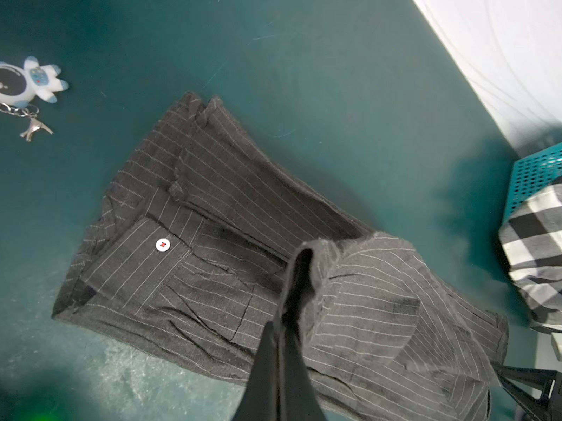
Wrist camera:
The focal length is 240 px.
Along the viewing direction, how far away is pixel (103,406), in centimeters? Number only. 19.5
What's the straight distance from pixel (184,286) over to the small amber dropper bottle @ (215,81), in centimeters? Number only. not found
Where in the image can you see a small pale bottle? not found
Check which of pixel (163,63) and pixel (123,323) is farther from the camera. pixel (163,63)
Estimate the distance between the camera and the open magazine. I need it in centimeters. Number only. not in the image
